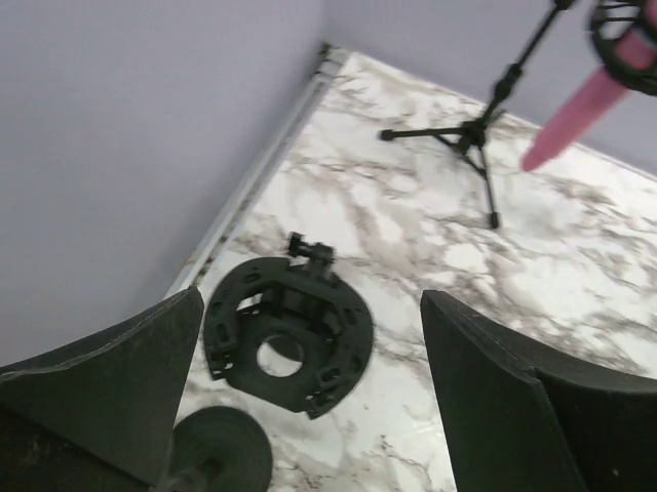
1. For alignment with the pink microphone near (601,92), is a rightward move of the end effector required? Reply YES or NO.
YES.
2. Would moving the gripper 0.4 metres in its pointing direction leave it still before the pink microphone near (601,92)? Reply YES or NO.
NO.
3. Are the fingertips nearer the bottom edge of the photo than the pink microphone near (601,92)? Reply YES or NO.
YES.
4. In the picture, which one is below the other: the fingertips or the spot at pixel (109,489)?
The spot at pixel (109,489).
